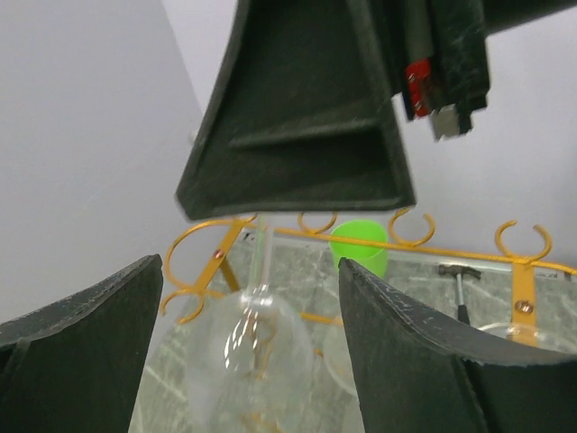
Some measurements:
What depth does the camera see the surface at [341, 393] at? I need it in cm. The surface at [341, 393] lies at roughly 56.5 centimetres from the camera.
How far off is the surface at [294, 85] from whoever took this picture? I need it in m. The surface at [294, 85] has a depth from the camera of 0.103 metres.
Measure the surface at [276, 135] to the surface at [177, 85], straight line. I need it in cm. Measured point to point, the surface at [276, 135] and the surface at [177, 85] are 63.4 centimetres apart.
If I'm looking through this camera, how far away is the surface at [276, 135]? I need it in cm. Relative to the camera, the surface at [276, 135] sits at a depth of 11.0 centimetres.
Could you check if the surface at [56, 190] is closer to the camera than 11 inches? no
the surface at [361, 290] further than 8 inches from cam no
